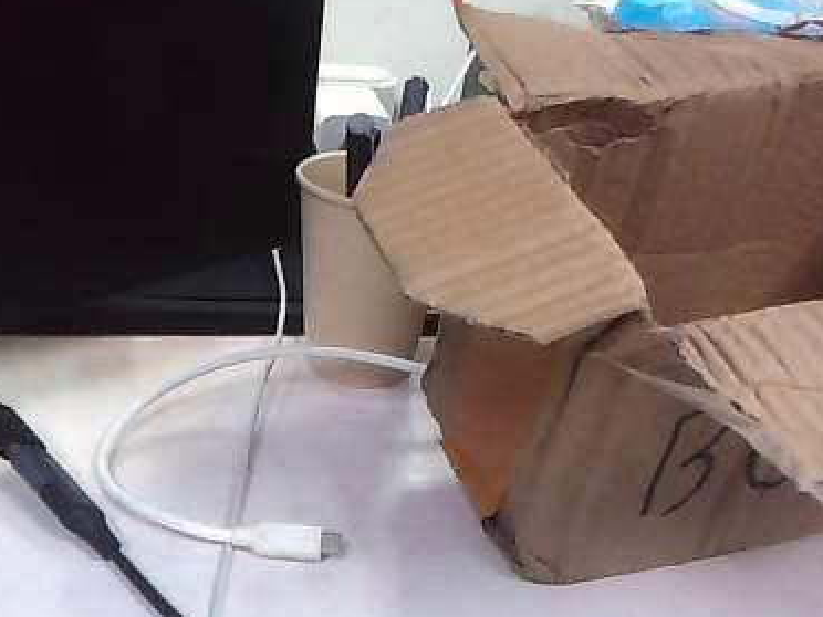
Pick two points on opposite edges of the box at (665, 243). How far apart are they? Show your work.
Actual span ≈ 19.4 cm
Edges: (665, 32), (665, 562)
Apparent span = 562 − 32 = 530 px
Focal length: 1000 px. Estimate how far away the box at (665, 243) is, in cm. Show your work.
Depth = focal length × actual span ÷ apparent span = 1000 × 19.4 ÷ 530 = 36.6 cm
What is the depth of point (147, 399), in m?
0.44
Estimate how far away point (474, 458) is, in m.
0.38
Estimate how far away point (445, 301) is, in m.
0.27
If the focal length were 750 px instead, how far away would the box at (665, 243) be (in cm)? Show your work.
Depth = focal length × actual span ÷ apparent span = 750 × 19.4 ÷ 530 = 27.5 cm
